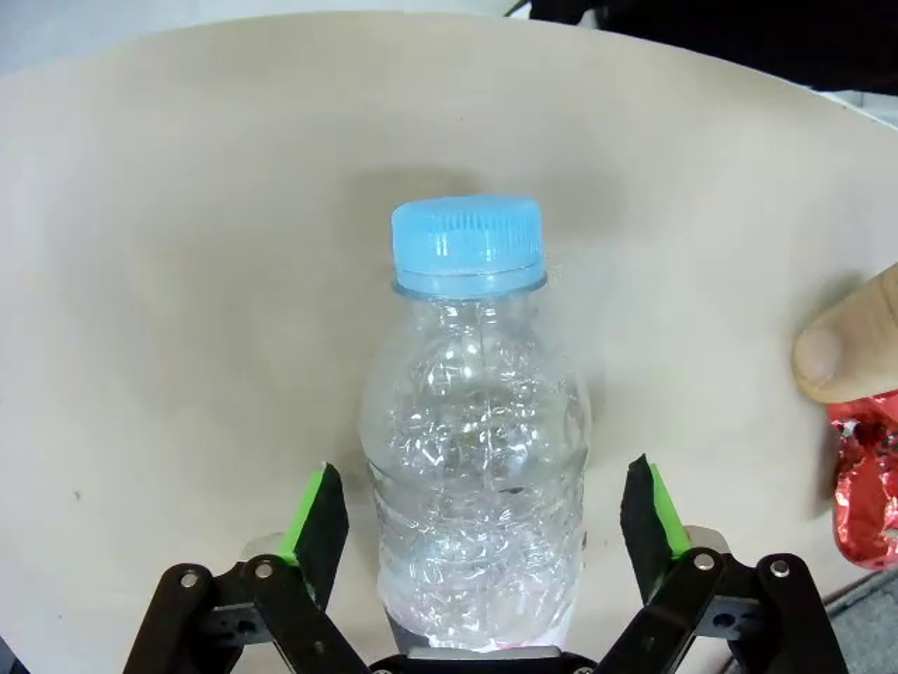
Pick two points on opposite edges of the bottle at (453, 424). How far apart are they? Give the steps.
Actual size ~ 5.1 cm
Edge pixels: (359, 424), (584, 424)
Size in pixels = 584 - 359 = 225 px
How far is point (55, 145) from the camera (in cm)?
10.3
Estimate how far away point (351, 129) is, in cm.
11.7
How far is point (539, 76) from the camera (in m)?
0.12
